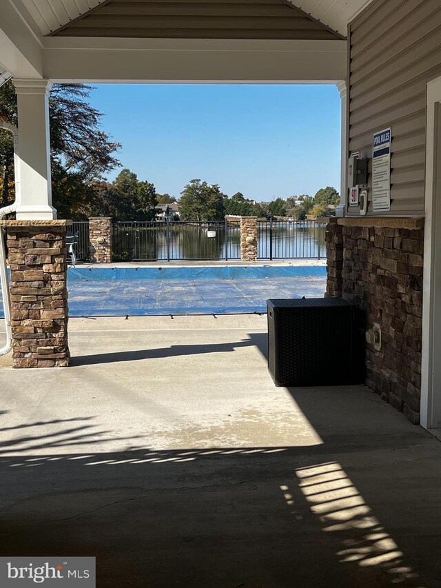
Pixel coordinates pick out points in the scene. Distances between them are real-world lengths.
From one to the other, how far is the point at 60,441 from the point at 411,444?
7.50 feet

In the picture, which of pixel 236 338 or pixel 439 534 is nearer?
pixel 439 534

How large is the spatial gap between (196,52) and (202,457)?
4.10m

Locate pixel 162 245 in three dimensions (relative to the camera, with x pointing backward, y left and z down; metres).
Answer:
(-19.80, 1.84, -1.54)

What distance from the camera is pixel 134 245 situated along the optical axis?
790 inches

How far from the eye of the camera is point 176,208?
137ft

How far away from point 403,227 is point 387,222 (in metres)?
0.26

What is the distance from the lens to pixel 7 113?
725 inches

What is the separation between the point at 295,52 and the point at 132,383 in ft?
11.8

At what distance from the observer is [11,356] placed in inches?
266

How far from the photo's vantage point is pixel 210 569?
2.56 metres

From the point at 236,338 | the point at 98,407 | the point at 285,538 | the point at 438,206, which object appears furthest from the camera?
the point at 236,338

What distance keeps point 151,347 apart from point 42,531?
4310mm

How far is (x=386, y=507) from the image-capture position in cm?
311

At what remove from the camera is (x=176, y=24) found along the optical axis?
610cm

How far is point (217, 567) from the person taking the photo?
257 centimetres

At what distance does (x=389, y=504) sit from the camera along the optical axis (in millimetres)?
3145

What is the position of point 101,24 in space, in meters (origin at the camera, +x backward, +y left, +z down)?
(-6.08, 1.15, -2.61)

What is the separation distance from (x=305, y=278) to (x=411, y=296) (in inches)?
444

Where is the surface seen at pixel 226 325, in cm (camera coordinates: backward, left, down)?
(-849, -8, 43)

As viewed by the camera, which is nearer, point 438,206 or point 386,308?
point 438,206

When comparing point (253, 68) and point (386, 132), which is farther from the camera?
point (253, 68)

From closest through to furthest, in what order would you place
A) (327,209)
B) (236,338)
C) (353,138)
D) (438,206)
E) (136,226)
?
(438,206) < (353,138) < (236,338) < (136,226) < (327,209)
